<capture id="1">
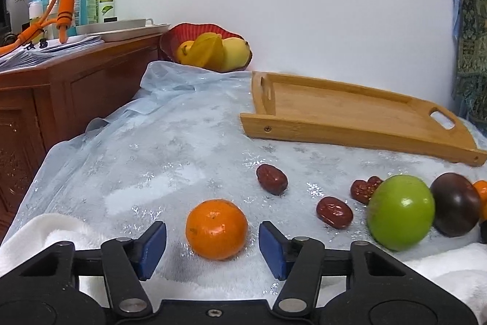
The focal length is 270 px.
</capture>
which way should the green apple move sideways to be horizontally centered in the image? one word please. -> left
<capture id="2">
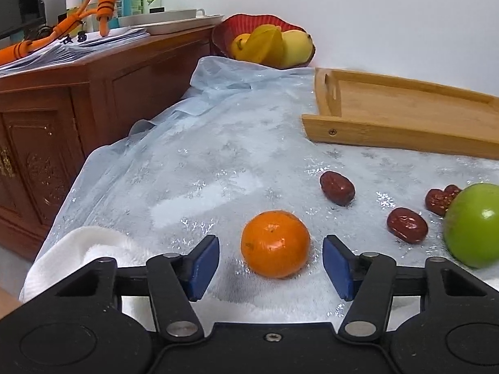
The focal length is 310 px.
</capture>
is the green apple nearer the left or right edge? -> right
